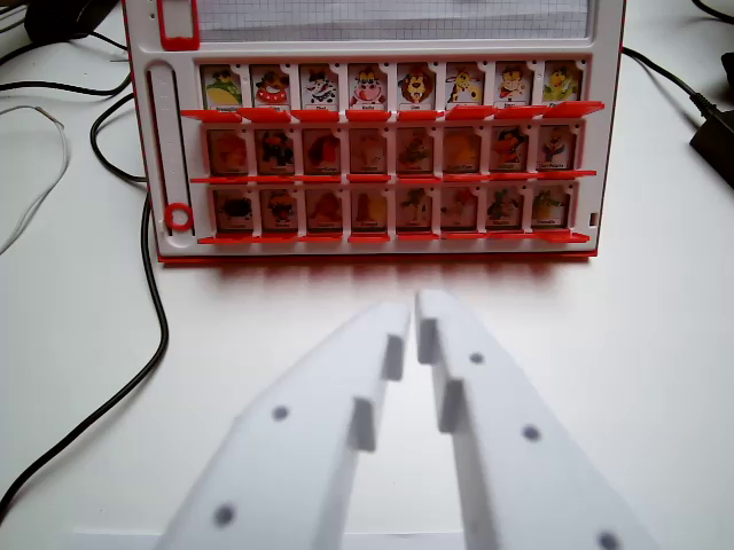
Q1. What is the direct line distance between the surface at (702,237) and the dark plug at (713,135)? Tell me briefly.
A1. Straight line: 0.101 m.

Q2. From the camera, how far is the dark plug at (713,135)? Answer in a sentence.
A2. It's about 0.328 m away.

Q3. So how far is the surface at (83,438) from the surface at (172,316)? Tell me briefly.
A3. About 0.081 m apart.

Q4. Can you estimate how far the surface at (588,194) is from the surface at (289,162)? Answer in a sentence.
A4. It comes to 0.204 m.

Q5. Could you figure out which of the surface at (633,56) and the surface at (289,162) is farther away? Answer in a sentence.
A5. The more distant is the surface at (633,56).

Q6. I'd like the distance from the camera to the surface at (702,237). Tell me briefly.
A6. 0.296 m or so.

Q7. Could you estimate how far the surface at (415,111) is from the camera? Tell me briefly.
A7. Looks like 0.248 m.

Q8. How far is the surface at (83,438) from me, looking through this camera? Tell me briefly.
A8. Roughly 0.224 m from the viewpoint.

